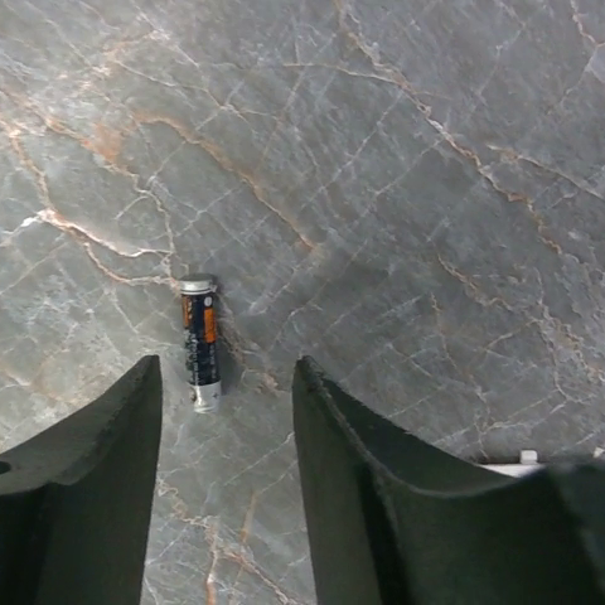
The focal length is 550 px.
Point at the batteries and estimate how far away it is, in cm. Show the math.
Position in the image: (202, 344)
Edges: (197, 274), (204, 411)
Size in pixels = sqrt((204 - 197)^2 + (411 - 274)^2) = 137 px
Physical size ≈ 4.4 cm
Depth = focal length * physical size / size in pixels = 550 * 4.4 / 137 = 17.7 cm
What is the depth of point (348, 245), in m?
0.161
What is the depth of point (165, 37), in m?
0.148
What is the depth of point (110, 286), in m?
0.168
